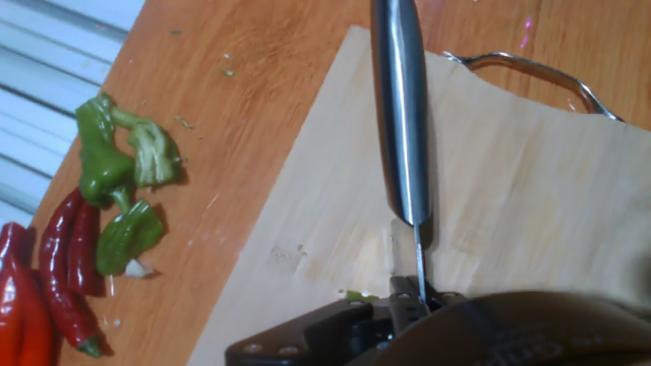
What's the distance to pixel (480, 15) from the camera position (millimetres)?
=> 312 mm
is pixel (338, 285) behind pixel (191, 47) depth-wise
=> nope
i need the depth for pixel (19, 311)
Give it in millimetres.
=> 282 mm
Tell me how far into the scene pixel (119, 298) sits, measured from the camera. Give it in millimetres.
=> 298 mm
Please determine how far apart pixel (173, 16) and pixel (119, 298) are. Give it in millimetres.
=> 201 mm
